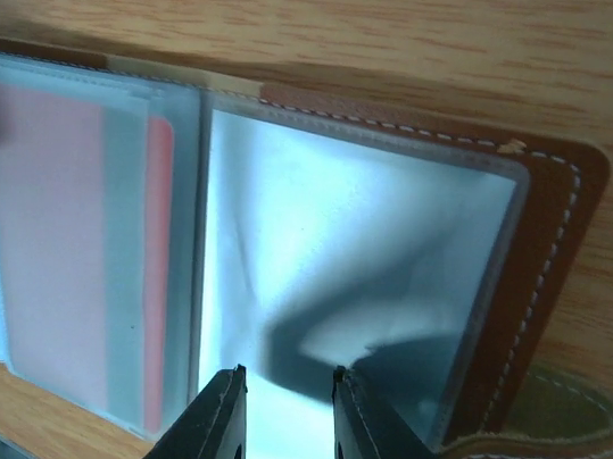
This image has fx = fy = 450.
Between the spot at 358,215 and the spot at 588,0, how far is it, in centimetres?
4.7 cm
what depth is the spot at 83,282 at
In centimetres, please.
11.1 cm
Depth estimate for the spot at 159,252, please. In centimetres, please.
9.8 cm
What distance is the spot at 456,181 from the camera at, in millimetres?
76 mm
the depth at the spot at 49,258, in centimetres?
11.3 cm
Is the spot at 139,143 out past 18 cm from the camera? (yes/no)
No
